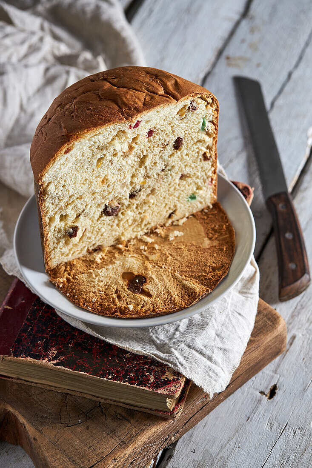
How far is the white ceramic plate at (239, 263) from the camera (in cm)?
94.4
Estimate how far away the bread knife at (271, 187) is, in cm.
106.6
